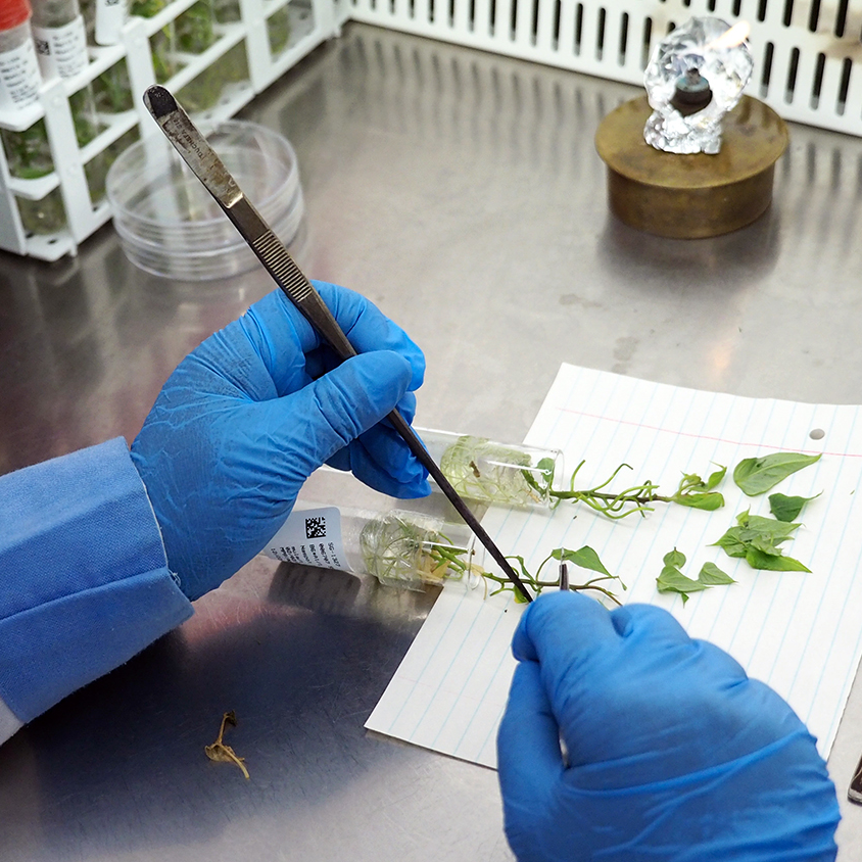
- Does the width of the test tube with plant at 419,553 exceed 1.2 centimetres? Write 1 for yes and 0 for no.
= 1
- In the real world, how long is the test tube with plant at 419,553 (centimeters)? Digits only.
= 13.2
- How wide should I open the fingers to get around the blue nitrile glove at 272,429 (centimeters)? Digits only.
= 9.3
